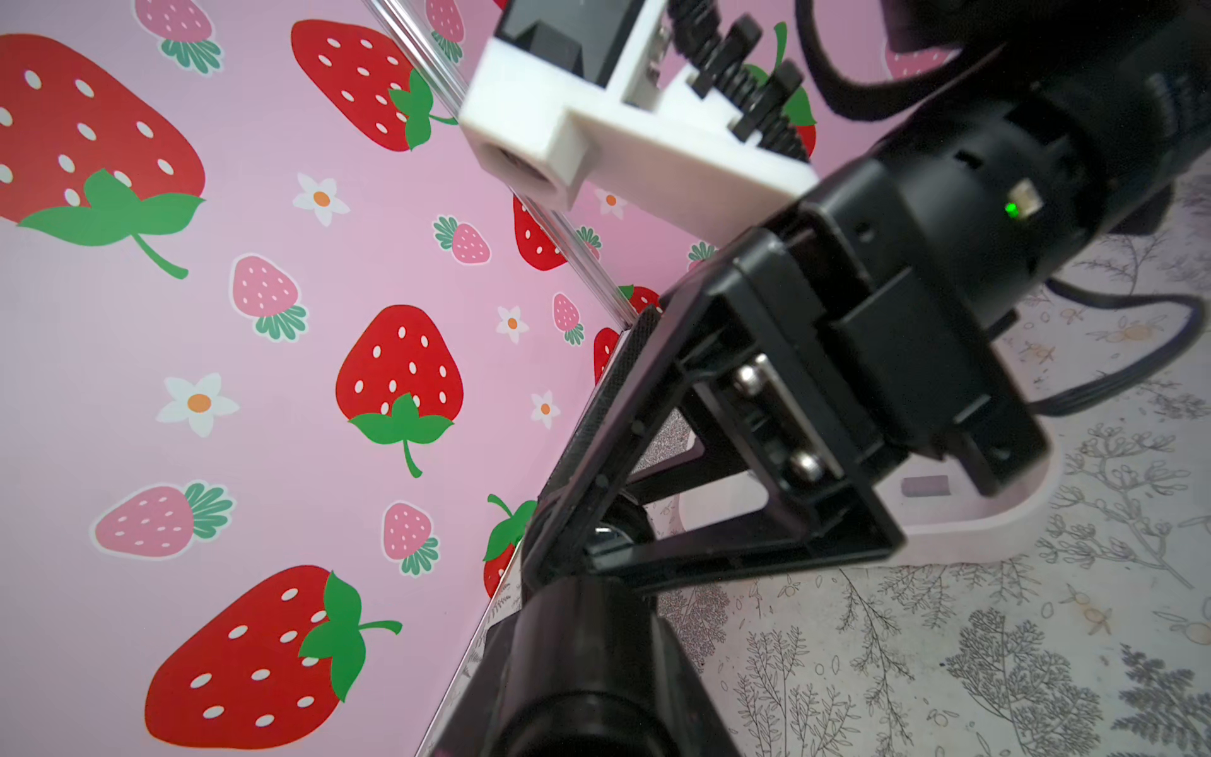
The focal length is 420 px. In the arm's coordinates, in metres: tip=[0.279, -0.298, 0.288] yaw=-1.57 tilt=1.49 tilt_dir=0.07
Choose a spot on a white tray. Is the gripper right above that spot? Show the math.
White tray: pixel (970, 524)
Spot straight below the gripper: (584, 641)
Offset right in the image ≈ 0.102 m
Offset up in the image ≈ 0.110 m
Image right, in the arm's axes = (cos(yaw), sin(yaw)) = (cos(-1.57), sin(-1.57)) = (0.001, -1.000)
Image up, in the arm's axes = (-sin(yaw), cos(yaw)) = (1.000, 0.001)
Move = offset right · image right + offset up · image up = 0.102 · (0.001, -1.000) + 0.110 · (1.000, 0.001) = (0.110, -0.102) m
Target = tip + move = (0.279, -0.298) + (0.110, -0.102) = (0.389, -0.400) m
Length of the move = √(0.110² + (-0.102)²) = 0.150 m
Lined up (within 0.02 m)? 0.150 ≥ 0.02, so no
